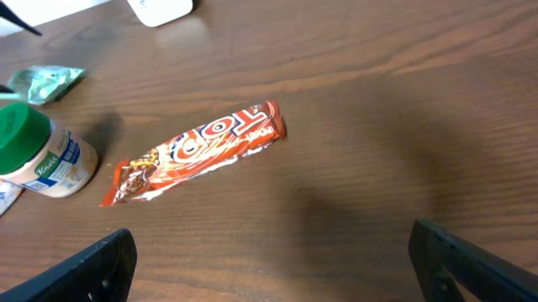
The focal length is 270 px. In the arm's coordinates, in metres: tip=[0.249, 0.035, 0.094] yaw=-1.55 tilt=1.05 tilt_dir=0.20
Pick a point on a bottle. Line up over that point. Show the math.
Bottle: at (49, 159)
Going straight down, the gripper lands at: (312, 288)
Offset right in the image ≈ -0.220 m
Offset up in the image ≈ 0.103 m
Image right, in the arm's axes = (cos(yaw), sin(yaw)) = (cos(-1.55), sin(-1.55)) = (0.021, -1.000)
Image up, in the arm's axes = (-sin(yaw), cos(yaw)) = (1.000, 0.021)
Move = offset right × image right + offset up × image up = -0.220 × (0.021, -1.000) + 0.103 × (1.000, 0.021) = (0.098, 0.222) m
Goal = tip + move = (0.249, 0.035) + (0.098, 0.222) = (0.347, 0.257) m
Length of the move = √(0.098² + 0.222²) = 0.243 m
Lined up to begin with (within 0.02 m)? 0.243 ≥ 0.02, so no
